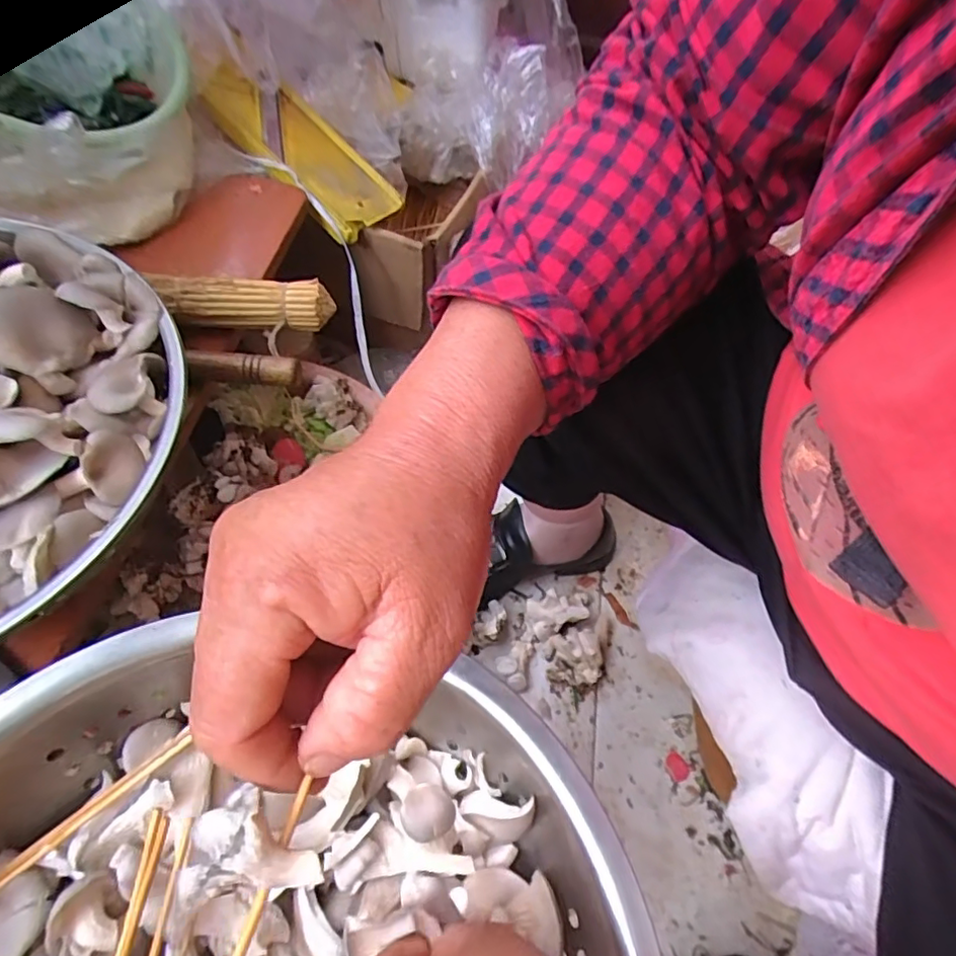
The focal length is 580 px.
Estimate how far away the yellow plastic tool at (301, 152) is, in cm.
65.6
